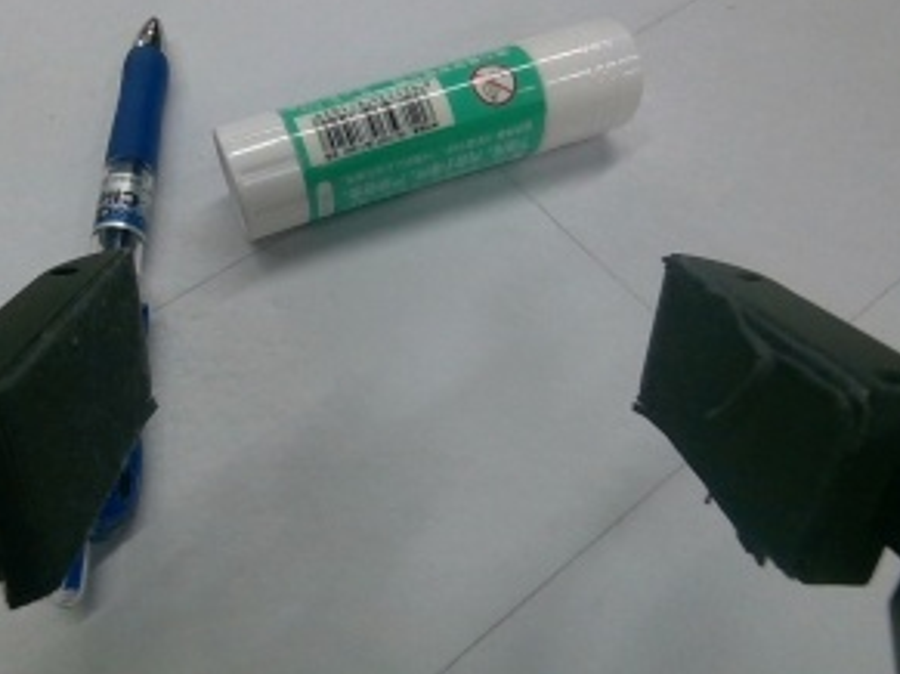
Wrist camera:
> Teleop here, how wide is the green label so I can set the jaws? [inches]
0.9 inches
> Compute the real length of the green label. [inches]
2.2 inches
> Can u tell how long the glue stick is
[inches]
3.8 inches
